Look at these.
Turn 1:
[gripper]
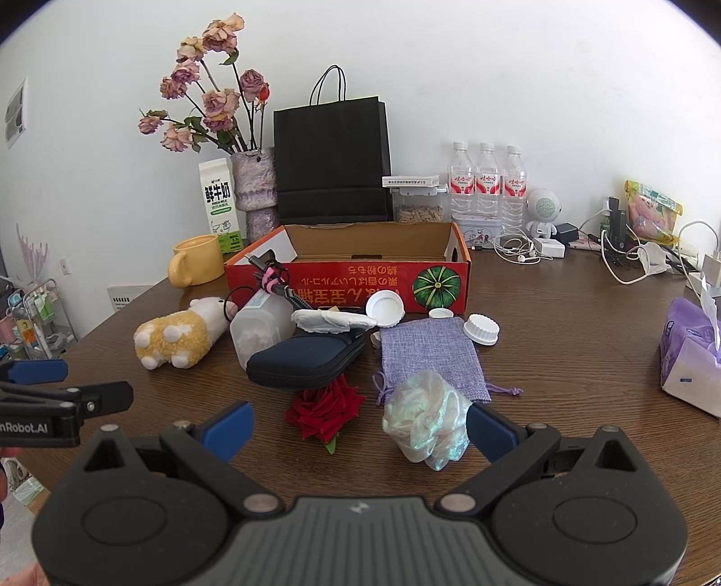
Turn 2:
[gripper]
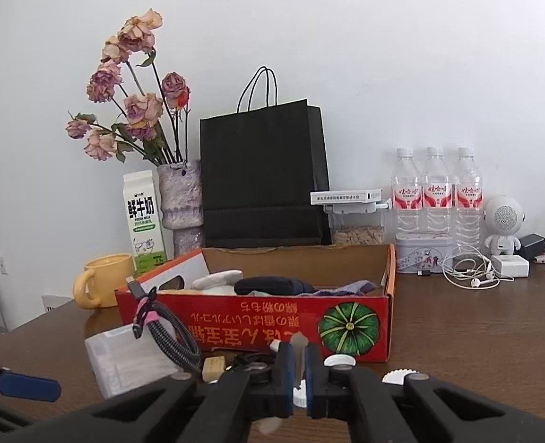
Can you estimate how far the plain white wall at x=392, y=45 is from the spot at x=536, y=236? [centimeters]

51 cm

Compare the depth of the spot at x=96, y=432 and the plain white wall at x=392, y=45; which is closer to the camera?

The spot at x=96, y=432

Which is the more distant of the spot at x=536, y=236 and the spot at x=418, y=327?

The spot at x=536, y=236

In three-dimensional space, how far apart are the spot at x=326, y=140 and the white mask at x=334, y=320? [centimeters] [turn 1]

55 cm

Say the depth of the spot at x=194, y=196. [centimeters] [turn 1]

89 cm

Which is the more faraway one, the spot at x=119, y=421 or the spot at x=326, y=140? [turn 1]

The spot at x=326, y=140

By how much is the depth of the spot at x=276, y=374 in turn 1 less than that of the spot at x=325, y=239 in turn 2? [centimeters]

44 cm

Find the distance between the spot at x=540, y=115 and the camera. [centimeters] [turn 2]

56 cm

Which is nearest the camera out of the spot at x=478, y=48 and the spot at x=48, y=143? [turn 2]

The spot at x=478, y=48

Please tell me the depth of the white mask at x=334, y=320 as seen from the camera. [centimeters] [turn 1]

28 cm

